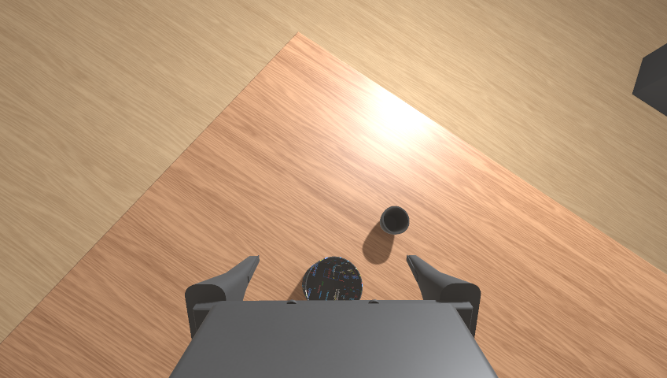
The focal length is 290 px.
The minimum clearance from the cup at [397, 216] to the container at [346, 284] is 3.9 inches.
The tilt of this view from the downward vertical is 19 degrees.
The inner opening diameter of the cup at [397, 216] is 1.7 inches.
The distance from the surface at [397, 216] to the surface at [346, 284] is 6.0 inches.
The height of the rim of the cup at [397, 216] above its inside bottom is 1.4 inches.
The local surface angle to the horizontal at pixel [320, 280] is 0 degrees.
